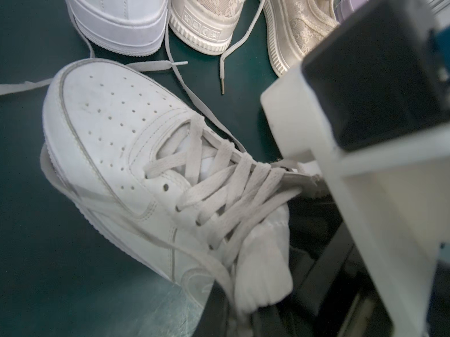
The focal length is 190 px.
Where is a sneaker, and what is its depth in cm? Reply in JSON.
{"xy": [180, 197], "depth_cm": 9.7}
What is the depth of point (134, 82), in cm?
12.5
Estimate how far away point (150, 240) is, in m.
0.10
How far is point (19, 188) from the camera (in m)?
0.12
